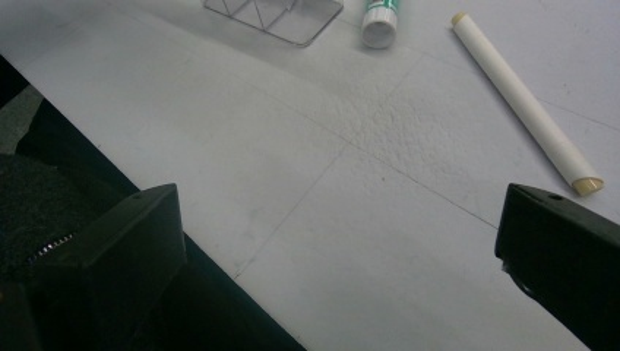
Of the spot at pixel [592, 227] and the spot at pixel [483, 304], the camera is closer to the spot at pixel [592, 227].
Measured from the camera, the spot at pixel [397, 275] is 16.7 cm away.
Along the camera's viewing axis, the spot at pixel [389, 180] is 19.1 cm out.
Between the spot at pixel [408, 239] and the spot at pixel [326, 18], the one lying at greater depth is the spot at pixel [326, 18].
